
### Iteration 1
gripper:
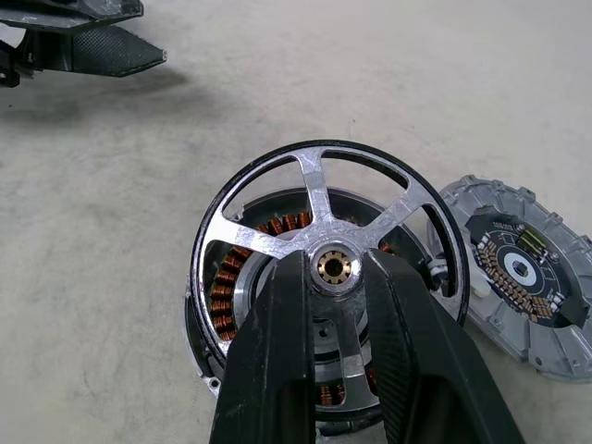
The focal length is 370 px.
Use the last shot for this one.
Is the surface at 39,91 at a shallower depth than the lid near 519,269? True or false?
False.

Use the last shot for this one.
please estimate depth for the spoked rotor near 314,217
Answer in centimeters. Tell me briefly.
Its depth is about 10.6 centimetres.


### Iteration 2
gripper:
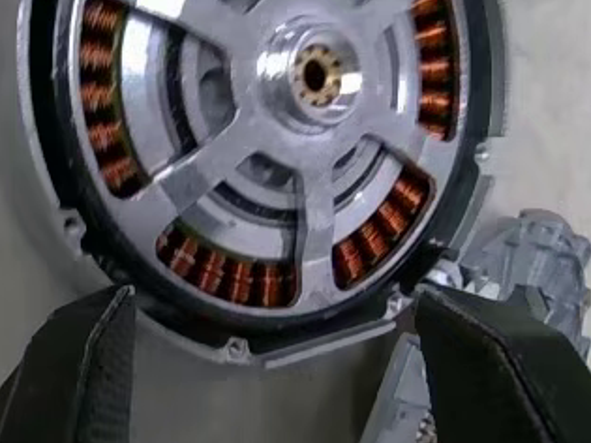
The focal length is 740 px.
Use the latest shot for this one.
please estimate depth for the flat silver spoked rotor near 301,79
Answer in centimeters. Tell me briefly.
Around 11.8 centimetres.

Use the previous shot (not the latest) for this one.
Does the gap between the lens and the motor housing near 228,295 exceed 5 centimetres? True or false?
True.


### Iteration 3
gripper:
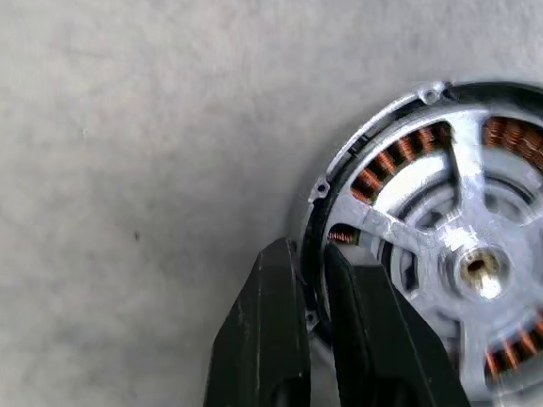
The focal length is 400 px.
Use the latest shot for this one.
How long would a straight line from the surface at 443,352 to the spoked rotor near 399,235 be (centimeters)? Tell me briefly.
Around 3.9 centimetres.


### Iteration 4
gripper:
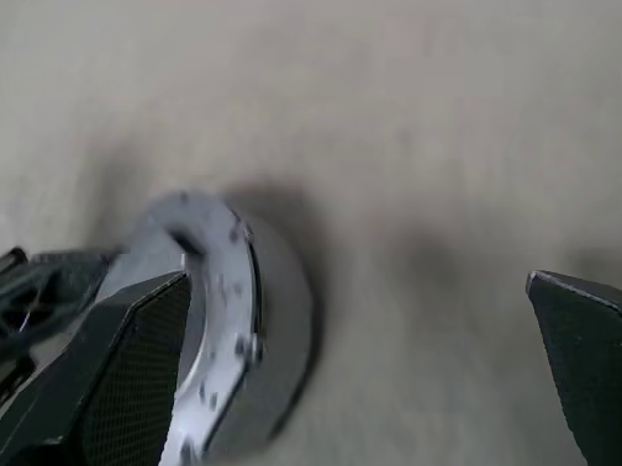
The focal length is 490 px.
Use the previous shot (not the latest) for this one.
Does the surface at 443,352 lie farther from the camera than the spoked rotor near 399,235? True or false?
False.

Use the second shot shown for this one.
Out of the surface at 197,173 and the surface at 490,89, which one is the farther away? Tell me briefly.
The surface at 490,89, I'd say.

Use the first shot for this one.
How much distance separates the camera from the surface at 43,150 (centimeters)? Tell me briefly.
I'd estimate 18.2 centimetres.

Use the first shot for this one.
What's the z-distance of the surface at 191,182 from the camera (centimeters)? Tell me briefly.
Maybe 17.5 centimetres.

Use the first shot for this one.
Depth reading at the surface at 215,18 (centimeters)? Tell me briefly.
25.0 centimetres from the camera.

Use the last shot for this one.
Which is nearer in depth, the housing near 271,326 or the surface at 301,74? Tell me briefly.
That's the housing near 271,326.

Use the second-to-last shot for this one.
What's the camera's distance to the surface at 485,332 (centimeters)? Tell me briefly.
Somewhere near 10.5 centimetres.

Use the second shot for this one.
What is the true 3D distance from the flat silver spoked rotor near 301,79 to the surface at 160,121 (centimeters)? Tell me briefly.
The distance is about 2.3 centimetres.

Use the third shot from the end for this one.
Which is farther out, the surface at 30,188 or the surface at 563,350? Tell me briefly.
The surface at 30,188, I'd say.

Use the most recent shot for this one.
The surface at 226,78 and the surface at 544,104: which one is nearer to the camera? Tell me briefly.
Looks like the surface at 544,104.

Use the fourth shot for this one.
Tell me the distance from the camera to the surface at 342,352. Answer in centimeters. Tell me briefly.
Its depth is about 14.4 centimetres.

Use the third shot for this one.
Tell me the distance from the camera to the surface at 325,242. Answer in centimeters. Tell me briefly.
10.0 centimetres from the camera.

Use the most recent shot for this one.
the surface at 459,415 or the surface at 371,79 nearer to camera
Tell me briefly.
The surface at 459,415 is nearer.

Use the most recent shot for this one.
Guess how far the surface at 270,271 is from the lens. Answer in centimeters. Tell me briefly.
Depth: 13.5 centimetres.

